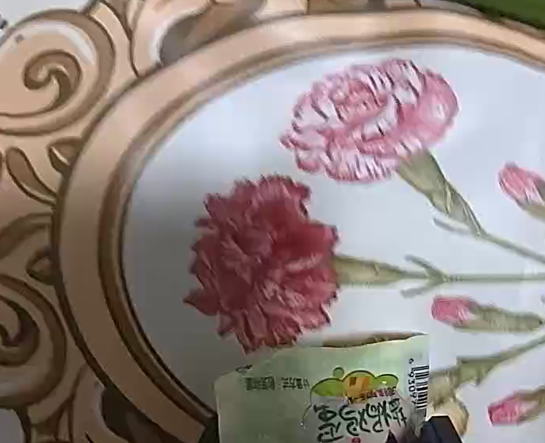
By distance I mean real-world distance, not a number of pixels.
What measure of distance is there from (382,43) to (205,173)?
6.9 centimetres

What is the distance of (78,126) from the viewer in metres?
0.142

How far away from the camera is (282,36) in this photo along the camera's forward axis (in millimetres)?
147

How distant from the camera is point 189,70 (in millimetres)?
145

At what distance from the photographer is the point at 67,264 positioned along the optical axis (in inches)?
5.40

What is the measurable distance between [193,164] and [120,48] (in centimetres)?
4.8

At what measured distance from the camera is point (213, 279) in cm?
13.7

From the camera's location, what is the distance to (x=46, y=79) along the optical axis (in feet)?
0.471

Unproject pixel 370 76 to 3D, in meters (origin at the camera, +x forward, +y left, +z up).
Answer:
(0.145, -0.029, 0.045)

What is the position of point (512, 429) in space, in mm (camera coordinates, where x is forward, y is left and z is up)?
(132, -76, -65)

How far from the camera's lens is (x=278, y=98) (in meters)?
0.144

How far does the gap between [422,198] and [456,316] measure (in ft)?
0.121

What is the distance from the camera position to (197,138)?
142 mm

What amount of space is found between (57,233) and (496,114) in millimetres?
142

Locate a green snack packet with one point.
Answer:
(324,437)
